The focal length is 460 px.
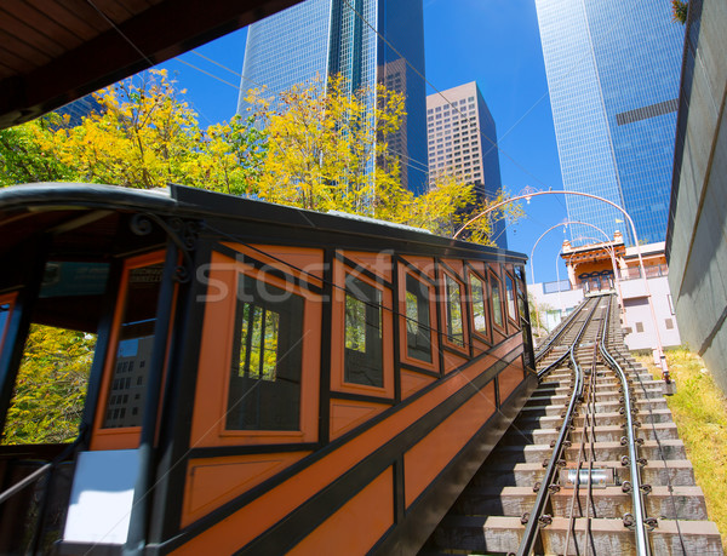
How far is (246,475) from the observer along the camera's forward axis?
283 centimetres

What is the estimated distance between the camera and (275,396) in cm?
328

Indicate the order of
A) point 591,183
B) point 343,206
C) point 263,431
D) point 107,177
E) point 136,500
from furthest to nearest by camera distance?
point 591,183 > point 343,206 > point 107,177 > point 263,431 > point 136,500

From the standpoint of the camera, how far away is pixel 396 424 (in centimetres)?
445

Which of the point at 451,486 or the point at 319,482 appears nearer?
the point at 319,482

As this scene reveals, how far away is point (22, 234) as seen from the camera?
11.3ft

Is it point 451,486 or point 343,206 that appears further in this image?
point 343,206

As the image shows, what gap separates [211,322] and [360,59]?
5997 centimetres

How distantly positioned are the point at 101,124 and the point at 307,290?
9.23 metres

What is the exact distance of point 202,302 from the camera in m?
2.77

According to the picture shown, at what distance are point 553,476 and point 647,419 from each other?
2442 mm

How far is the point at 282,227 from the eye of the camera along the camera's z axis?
11.7 ft

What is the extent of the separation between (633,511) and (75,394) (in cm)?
819

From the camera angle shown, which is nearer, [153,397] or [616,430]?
[153,397]

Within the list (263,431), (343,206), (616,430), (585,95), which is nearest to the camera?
(263,431)

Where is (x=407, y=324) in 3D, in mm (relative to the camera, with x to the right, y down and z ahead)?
(486, 506, 5027)

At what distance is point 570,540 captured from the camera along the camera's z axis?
14.4ft

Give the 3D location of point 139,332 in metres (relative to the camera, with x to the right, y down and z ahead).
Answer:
(-1.69, 0.41, 3.46)

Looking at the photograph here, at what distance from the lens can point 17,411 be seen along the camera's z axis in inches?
281

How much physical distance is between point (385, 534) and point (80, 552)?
2.36 meters

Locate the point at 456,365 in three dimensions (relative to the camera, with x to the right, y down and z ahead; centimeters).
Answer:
(123, 116, 607)

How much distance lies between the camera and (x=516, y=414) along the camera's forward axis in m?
7.95

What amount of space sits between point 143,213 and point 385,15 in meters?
71.4
